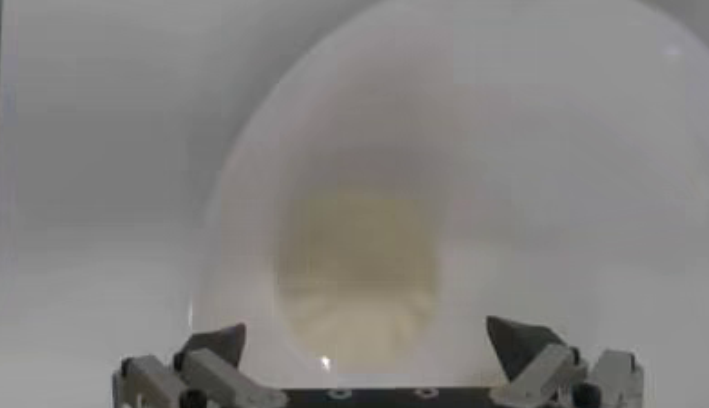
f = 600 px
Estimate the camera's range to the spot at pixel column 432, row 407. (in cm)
About 15.9 cm.

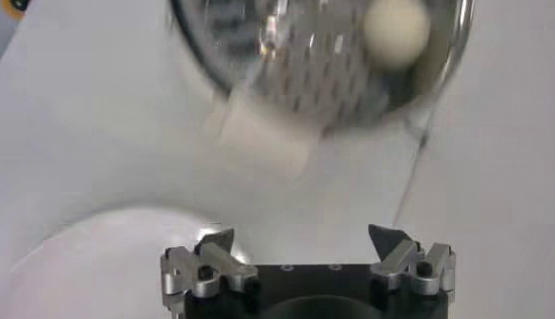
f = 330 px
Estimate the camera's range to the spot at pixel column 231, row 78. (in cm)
About 29.4 cm.

